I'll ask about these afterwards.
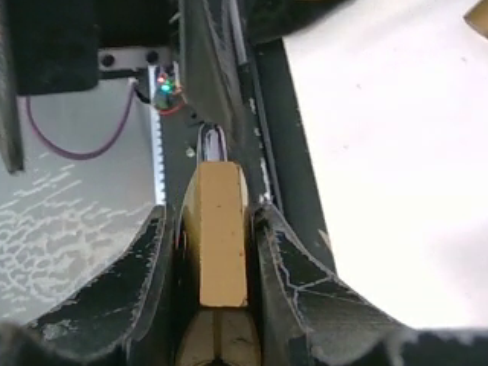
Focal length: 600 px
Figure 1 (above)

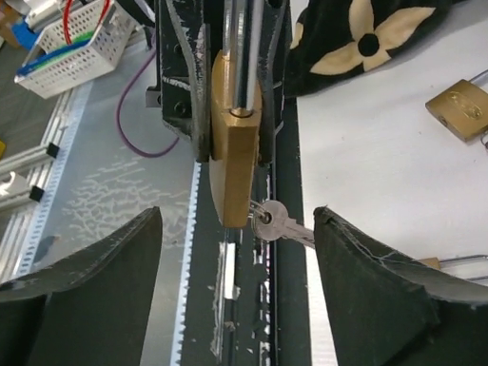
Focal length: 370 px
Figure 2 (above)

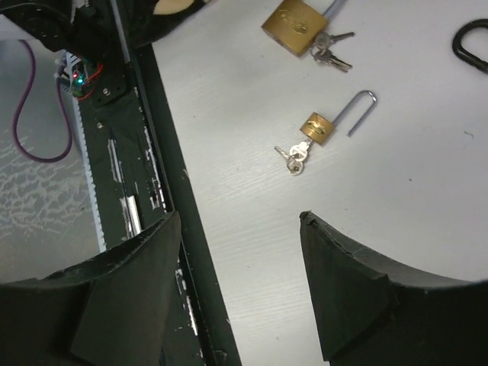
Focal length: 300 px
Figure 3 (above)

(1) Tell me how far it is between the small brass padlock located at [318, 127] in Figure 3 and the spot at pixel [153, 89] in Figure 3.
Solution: 25.9 cm
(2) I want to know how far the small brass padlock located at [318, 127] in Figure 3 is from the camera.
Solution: 33.1 cm
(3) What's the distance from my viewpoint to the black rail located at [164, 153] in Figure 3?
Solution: 42.2 cm
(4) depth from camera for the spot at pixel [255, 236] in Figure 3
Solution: 35.4 cm
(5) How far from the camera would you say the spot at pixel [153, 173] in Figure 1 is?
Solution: 62.4 cm
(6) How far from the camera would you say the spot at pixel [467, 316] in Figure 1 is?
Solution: 41.6 cm
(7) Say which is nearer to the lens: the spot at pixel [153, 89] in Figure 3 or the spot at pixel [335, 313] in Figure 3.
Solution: The spot at pixel [335, 313] in Figure 3
